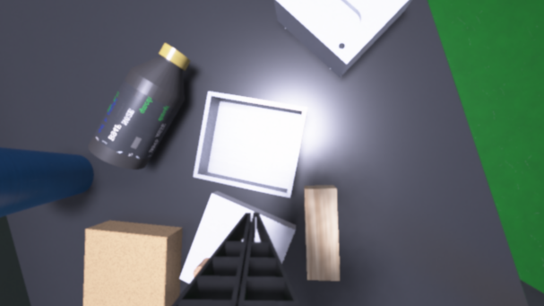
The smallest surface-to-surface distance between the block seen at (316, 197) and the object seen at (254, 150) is 1.3 cm.
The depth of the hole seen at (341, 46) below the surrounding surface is 1.2 cm.
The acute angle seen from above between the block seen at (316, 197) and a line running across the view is 88 degrees.
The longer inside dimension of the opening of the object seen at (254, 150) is 10.2 cm.
